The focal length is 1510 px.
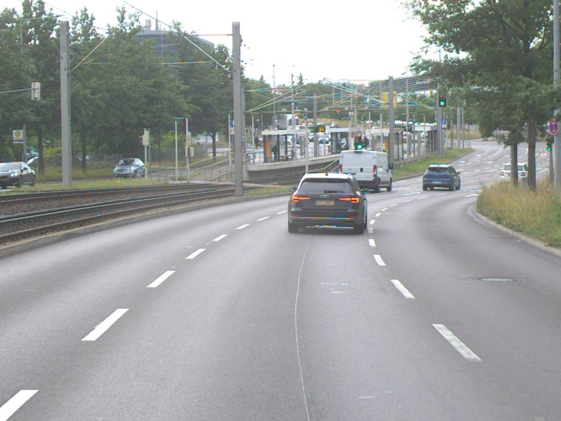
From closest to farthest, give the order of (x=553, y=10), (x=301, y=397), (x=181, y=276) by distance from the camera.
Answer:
(x=301, y=397) < (x=181, y=276) < (x=553, y=10)

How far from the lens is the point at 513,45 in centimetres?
4638

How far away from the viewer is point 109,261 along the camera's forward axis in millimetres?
23631

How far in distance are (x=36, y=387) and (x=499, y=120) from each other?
5385 centimetres

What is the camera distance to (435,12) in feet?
156

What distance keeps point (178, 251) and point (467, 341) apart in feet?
43.4

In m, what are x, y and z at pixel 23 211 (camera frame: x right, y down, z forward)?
(-7.41, 0.01, 43.43)

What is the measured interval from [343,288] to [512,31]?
3254 cm

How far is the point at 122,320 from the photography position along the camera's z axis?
15.0 m

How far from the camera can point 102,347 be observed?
42.1 ft

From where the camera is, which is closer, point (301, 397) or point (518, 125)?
point (301, 397)

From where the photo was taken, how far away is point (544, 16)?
47.1 m

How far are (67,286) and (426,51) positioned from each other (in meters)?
30.3

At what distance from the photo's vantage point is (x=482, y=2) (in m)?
50.5

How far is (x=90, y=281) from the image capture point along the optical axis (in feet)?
64.9

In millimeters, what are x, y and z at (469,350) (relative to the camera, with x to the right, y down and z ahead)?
(1626, 1196, 12957)

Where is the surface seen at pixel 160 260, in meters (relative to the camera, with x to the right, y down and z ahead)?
(-1.91, 0.80, 23.89)

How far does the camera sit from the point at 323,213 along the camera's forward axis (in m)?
34.0

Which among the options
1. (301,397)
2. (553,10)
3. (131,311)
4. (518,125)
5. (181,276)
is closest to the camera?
(301,397)

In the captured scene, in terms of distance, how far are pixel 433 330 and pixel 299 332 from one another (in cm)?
138

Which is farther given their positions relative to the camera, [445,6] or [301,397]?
[445,6]

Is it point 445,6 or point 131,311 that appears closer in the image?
point 131,311

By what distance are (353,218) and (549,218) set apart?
4.37 metres
